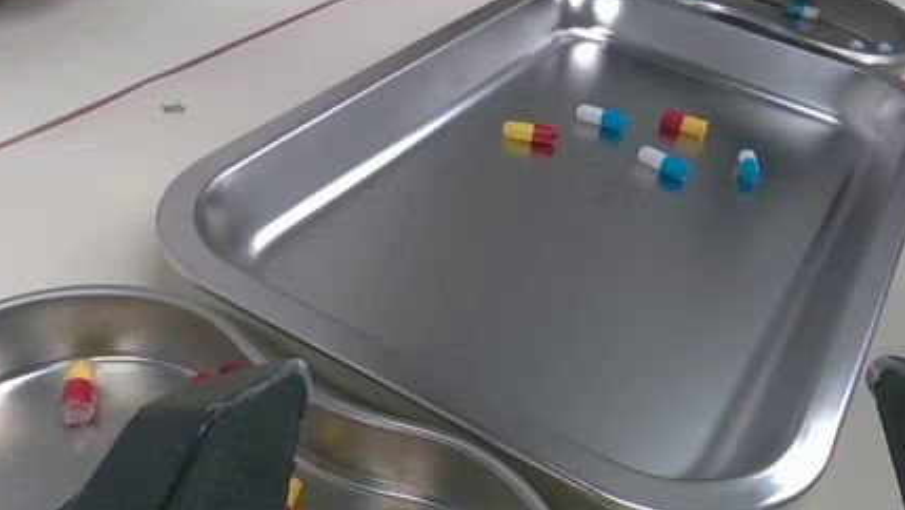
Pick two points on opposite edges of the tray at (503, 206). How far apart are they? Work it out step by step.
Physical size ≈ 21.0 cm
Opposite edges: (268, 126), (869, 332)
Size in the image = √((869 - 268)² + (332 - 126)²) = 635 px
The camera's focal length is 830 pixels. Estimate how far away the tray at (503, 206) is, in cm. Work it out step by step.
Distance from the camera = focal length × physical size / size in the image = 830 × 21.0 / 635 = 27.4 cm
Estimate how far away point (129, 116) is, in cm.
32.3
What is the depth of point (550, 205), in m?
0.32
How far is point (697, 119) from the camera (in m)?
0.37
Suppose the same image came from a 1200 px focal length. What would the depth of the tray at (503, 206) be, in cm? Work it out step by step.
Distance from the camera = focal length × physical size / size in the image = 1200 × 21.0 / 635 = 39.7 cm
